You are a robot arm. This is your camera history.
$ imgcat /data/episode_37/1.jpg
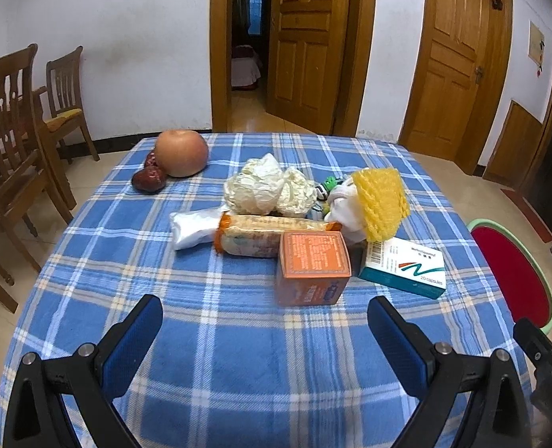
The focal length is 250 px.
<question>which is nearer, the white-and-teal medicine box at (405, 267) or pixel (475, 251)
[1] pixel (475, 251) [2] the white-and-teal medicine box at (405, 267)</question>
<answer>[2]</answer>
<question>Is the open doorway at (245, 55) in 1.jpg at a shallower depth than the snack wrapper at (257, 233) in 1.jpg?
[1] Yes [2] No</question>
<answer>[2]</answer>
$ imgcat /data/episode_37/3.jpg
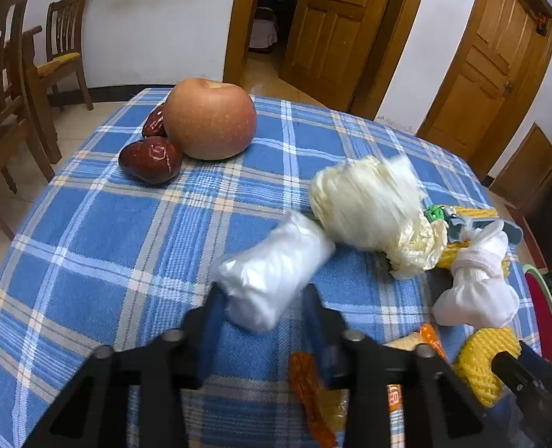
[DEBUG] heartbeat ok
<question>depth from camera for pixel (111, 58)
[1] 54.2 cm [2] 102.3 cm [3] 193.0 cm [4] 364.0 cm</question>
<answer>[2]</answer>
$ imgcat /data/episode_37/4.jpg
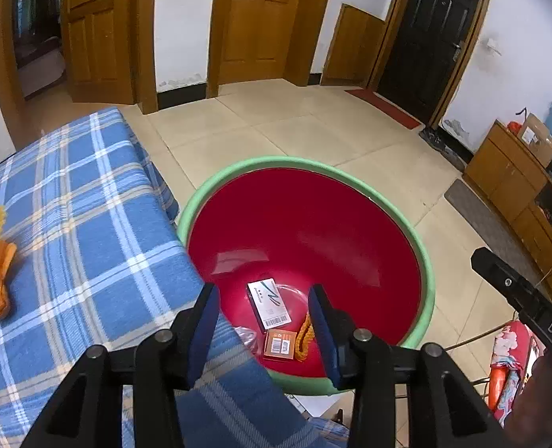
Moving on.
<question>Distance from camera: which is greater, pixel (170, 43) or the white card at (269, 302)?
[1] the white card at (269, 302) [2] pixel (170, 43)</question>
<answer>[2]</answer>
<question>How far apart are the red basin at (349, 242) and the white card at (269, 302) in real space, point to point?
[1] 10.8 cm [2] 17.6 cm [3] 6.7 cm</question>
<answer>[2]</answer>
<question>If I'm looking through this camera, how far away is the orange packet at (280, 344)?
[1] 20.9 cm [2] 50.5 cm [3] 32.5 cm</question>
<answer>[3]</answer>
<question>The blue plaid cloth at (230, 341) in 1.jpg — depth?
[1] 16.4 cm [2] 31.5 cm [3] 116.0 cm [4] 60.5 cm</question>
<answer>[1]</answer>
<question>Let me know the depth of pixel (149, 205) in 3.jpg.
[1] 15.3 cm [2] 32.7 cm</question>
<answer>[1]</answer>
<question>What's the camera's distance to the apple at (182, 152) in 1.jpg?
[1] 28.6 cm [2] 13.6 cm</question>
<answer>[1]</answer>
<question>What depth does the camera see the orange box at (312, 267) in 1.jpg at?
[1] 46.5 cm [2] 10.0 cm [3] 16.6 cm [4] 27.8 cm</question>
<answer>[3]</answer>
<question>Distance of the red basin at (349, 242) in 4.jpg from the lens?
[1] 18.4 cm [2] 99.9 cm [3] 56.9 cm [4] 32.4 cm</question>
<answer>[4]</answer>
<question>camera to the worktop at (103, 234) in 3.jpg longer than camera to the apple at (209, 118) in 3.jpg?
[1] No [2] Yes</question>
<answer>[1]</answer>
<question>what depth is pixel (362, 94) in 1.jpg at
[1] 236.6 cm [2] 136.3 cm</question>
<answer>[2]</answer>
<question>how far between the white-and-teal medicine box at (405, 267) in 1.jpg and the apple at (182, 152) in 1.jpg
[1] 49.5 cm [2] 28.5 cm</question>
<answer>[2]</answer>
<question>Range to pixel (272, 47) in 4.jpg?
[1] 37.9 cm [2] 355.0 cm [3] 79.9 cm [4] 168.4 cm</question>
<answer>[4]</answer>
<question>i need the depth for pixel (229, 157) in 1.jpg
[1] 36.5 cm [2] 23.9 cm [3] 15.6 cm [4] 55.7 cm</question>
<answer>[1]</answer>
